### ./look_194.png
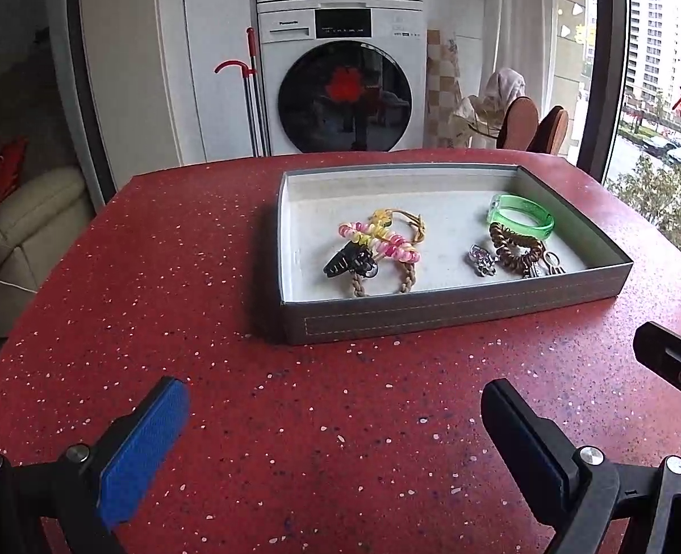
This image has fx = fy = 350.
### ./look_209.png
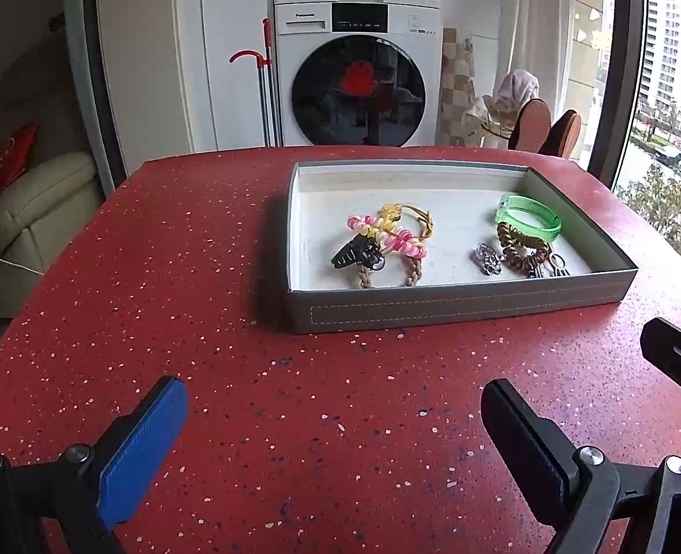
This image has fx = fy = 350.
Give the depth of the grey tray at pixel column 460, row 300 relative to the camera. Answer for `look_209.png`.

214mm

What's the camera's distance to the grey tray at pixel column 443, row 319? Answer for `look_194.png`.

219mm

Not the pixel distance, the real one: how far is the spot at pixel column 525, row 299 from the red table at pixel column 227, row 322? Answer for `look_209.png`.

207mm

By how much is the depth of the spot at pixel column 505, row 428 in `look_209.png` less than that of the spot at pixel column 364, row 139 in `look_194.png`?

1176mm

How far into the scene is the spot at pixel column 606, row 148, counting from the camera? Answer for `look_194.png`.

855mm

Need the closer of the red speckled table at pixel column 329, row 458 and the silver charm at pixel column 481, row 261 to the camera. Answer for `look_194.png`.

the red speckled table

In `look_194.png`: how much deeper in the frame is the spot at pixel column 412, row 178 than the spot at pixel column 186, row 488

235mm

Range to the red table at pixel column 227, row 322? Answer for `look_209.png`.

231mm

